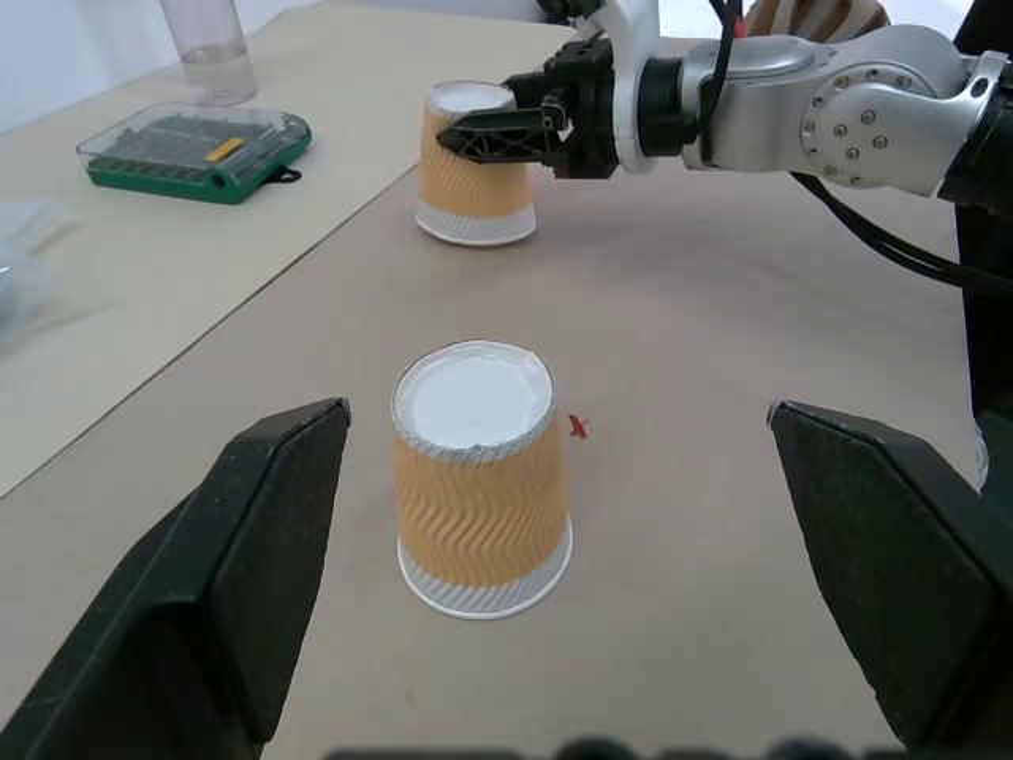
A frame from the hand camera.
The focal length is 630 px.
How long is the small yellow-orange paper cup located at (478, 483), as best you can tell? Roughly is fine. 10 cm
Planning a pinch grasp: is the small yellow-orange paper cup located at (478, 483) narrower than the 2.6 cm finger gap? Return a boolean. False
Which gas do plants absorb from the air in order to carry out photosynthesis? Carbon dioxide
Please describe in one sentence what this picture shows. An upside-down orange and white paper cup stands on a flat surface between two dark gripper fingers, while another robotic arm reaches toward a similar cup in the background.
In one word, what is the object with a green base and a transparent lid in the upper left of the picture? Case
